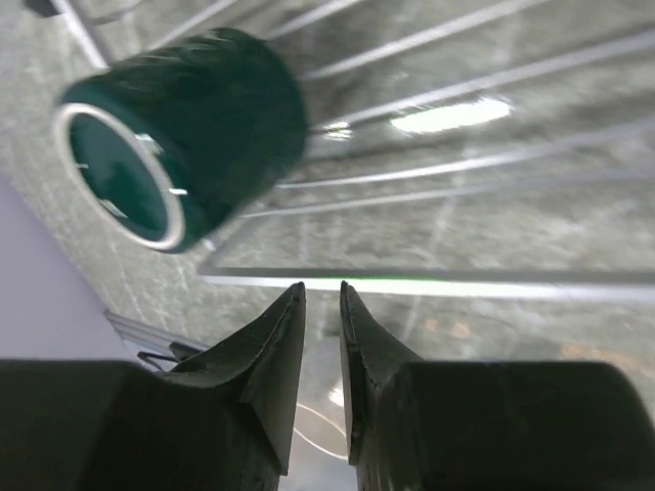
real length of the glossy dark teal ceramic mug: 4.4 inches
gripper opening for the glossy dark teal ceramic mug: 3.0 inches
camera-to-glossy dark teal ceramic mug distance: 5.8 inches
